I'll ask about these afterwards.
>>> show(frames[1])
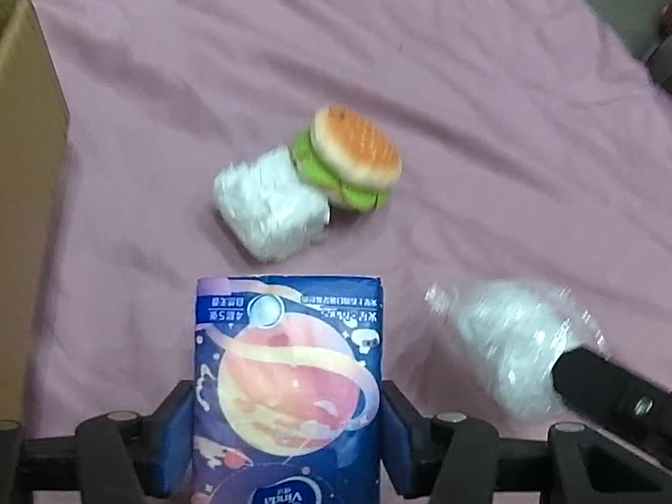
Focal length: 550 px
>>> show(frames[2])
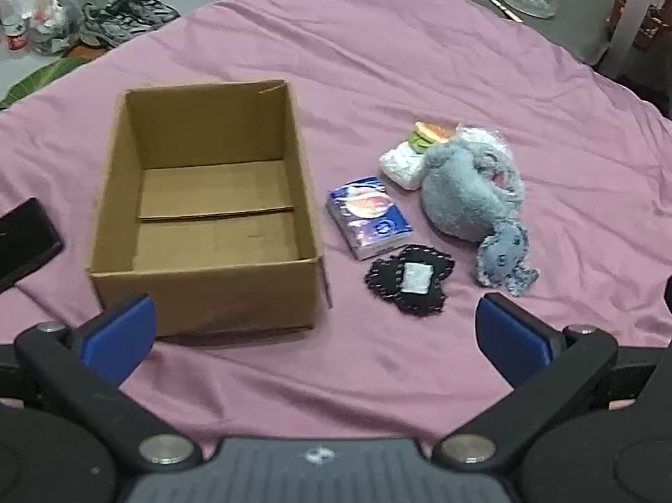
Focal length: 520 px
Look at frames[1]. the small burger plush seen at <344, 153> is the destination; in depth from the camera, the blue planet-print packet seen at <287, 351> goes farther
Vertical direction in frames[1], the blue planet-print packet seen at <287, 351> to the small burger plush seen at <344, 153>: up.
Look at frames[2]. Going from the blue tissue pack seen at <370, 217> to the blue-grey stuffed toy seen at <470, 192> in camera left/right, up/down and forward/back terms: 0.082 m right, 0.022 m up and 0.016 m back.
